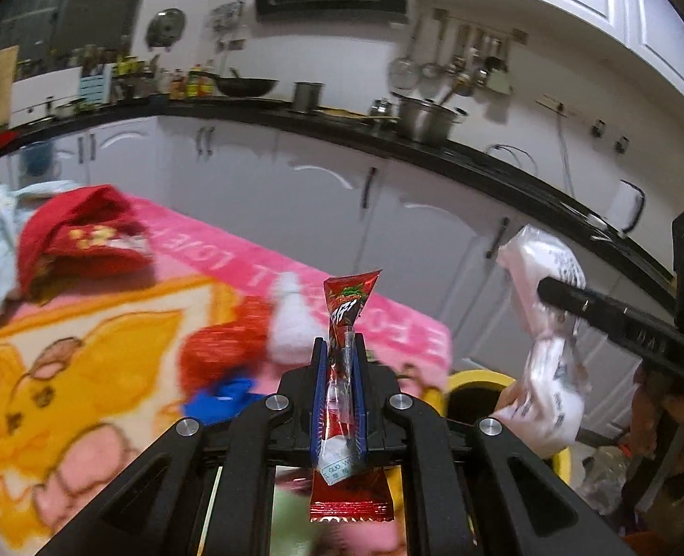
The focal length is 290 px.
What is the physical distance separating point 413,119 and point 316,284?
32.87 inches

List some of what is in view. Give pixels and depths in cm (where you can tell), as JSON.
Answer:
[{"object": "pink blanket", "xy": [101, 356], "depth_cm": 21.8}, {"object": "red foil snack wrapper", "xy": [349, 305]}, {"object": "yellow-rimmed bin", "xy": [476, 384], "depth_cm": 39.2}, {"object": "red cloth", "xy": [78, 244]}]

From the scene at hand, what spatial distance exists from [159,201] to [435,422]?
173.9cm

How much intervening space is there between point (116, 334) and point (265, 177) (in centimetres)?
84.4

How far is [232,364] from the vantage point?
0.705 ft

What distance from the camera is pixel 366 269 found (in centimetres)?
94.3

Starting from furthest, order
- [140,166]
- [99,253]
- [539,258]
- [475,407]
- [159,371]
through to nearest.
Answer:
[140,166], [475,407], [99,253], [159,371], [539,258]

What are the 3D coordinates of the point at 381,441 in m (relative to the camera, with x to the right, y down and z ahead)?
(0.011, 0.043, 0.067)

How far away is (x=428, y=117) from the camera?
0.907 m

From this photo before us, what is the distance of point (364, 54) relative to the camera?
107.8 cm

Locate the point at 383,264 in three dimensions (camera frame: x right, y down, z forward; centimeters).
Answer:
(13.0, -4.2, 90.8)

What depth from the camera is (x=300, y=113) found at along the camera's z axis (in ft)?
3.181

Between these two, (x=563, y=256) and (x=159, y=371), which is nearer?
(x=563, y=256)

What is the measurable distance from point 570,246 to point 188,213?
61.58 inches

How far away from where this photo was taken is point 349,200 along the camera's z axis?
0.864 metres

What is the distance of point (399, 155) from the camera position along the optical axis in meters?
0.725

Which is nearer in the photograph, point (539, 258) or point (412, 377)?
point (539, 258)

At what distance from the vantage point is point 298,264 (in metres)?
0.450
